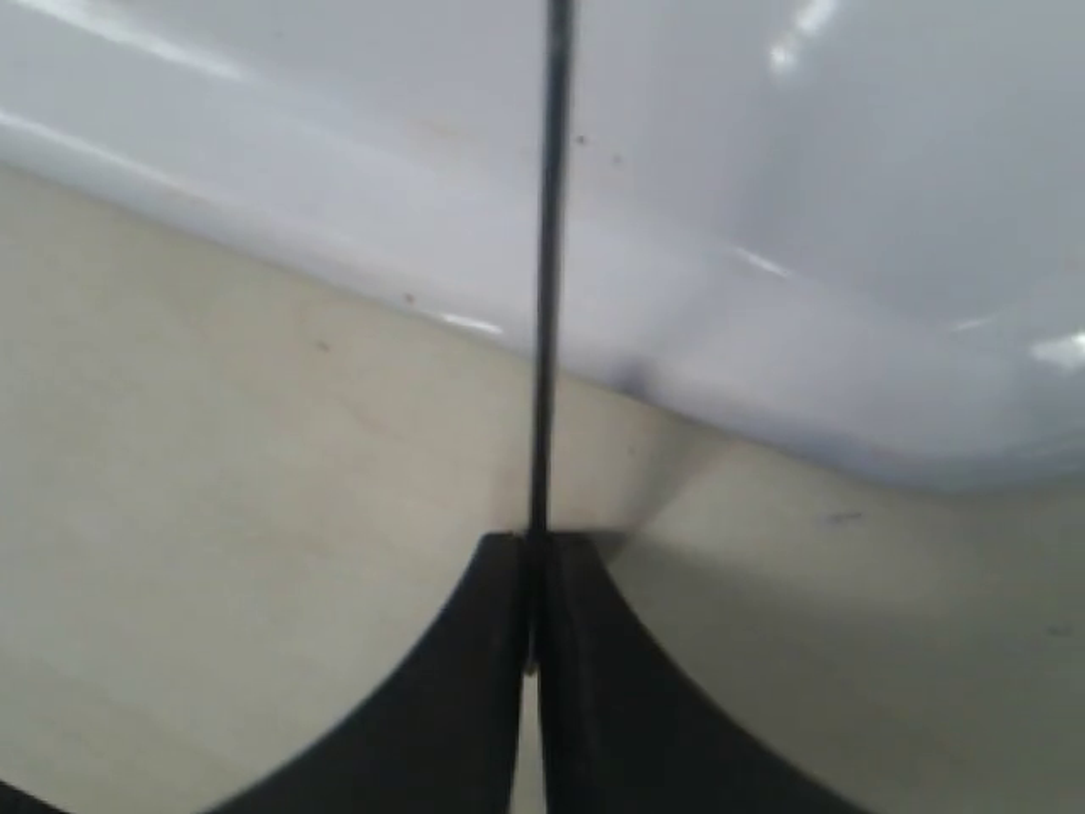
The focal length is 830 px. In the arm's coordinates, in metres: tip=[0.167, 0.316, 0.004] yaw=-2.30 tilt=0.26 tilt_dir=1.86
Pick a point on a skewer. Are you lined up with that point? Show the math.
Skewer: pixel (546, 255)
Spot straight below the gripper: (542, 563)
Offset right in the image: about -0.001 m
Offset up in the image: about 0.051 m
Image right, in the arm's axes = (cos(yaw), sin(yaw)) = (cos(-2.30), sin(-2.30)) = (-0.666, -0.746)
Image up, in the arm's axes = (-sin(yaw), cos(yaw)) = (0.746, -0.666)
Move = offset right * image right + offset up * image up = -0.001 * (-0.666, -0.746) + 0.051 * (0.746, -0.666) = (0.039, -0.033) m
Goal = tip + move = (0.167, 0.316) + (0.039, -0.033) = (0.206, 0.283) m
Length of the move = sqrt(0.039^2 + (-0.033)^2) = 0.051 m
Lined up (within 0.02 m)? 0.051 >= 0.02, so no
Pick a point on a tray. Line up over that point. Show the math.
Tray: pixel (814, 204)
Spot straight below the gripper: (542, 563)
Offset right in the image: about 0.028 m
Offset up in the image: about 0.059 m
Image right, in the arm's axes = (cos(yaw), sin(yaw)) = (cos(-2.30), sin(-2.30)) = (-0.666, -0.746)
Image up, in the arm's axes = (-sin(yaw), cos(yaw)) = (0.746, -0.666)
Move = offset right * image right + offset up * image up = 0.028 * (-0.666, -0.746) + 0.059 * (0.746, -0.666) = (0.025, -0.060) m
Goal = tip + move = (0.167, 0.316) + (0.025, -0.060) = (0.192, 0.256) m
Length of the move = sqrt(0.025^2 + (-0.060)^2) = 0.065 m
Lined up to begin with (within 0.02 m)? 0.065 >= 0.02, so no
